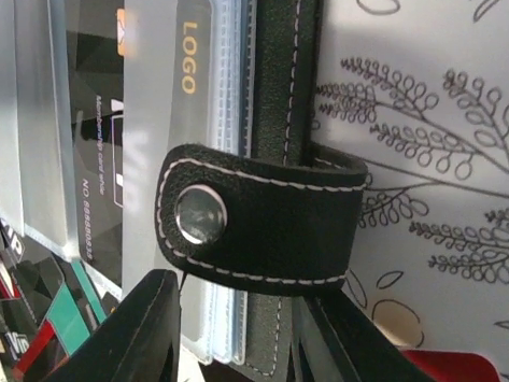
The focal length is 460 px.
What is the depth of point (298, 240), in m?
0.069
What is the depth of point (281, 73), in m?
0.088
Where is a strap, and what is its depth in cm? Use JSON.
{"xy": [257, 217], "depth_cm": 6.8}
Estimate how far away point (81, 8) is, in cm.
11.8
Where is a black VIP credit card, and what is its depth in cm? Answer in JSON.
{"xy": [95, 11], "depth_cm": 11.4}
